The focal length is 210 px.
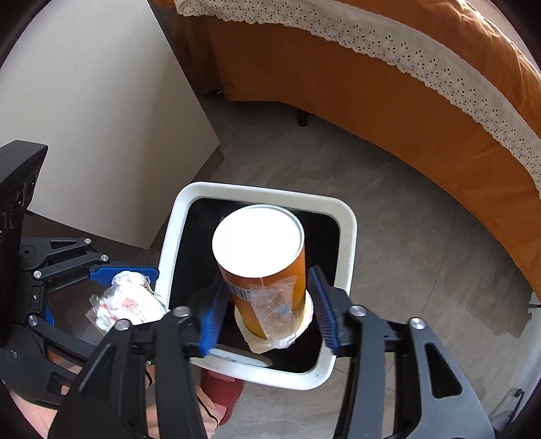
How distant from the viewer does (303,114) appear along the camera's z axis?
0.56m

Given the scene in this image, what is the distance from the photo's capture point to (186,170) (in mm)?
453

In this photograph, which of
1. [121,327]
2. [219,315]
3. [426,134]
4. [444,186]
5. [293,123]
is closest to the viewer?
[121,327]

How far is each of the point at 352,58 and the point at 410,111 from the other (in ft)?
0.46

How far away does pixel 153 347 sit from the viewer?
61 millimetres

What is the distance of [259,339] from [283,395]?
0.47 metres

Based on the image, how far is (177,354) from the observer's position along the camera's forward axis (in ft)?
0.18

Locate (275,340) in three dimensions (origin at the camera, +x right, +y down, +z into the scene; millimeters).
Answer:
(3, 72, 111)

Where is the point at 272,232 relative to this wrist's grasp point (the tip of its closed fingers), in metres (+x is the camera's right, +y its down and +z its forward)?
(0.000, -0.032, -0.048)

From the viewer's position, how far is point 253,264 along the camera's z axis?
0.240 feet

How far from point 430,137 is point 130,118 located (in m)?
0.53

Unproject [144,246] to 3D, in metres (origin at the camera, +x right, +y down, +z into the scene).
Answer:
(-0.304, 0.059, 0.436)

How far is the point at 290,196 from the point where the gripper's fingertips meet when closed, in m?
0.11

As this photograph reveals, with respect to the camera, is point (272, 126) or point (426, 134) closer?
point (426, 134)

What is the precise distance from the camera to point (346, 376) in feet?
1.30

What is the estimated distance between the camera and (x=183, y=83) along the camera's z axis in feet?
0.96

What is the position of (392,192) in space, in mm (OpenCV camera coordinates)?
(347, -83, 512)

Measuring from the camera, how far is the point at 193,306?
0.08 meters

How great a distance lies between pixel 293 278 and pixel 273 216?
0.03m

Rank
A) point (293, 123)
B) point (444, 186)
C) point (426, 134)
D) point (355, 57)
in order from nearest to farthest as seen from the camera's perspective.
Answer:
point (355, 57), point (426, 134), point (444, 186), point (293, 123)

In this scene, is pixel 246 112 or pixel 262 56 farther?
pixel 246 112

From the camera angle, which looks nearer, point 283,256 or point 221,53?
point 283,256

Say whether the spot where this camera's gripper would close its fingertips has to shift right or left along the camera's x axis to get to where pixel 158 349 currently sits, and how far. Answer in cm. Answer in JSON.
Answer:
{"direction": "left", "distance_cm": 4.0}

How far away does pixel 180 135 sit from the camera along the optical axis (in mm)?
373

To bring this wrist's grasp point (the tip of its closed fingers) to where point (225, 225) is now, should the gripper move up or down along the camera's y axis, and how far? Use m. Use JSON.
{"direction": "up", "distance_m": 0.035}

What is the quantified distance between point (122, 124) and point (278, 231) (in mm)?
325

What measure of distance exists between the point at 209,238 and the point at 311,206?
12.7 cm
